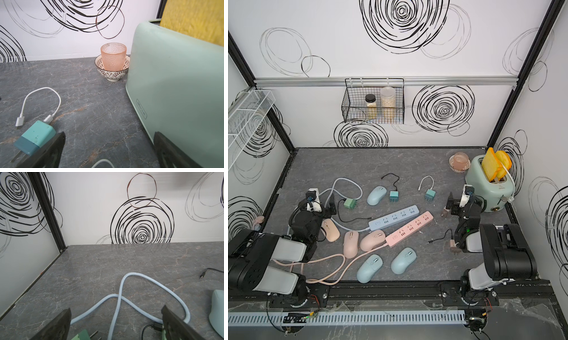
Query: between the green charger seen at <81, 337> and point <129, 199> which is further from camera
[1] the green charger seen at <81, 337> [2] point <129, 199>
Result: [2] point <129, 199>
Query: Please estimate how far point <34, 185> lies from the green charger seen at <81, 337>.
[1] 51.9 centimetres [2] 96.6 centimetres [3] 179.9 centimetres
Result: [1] 51.9 centimetres
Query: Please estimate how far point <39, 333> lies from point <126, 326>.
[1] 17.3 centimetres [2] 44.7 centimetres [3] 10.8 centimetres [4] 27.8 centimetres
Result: [1] 17.3 centimetres
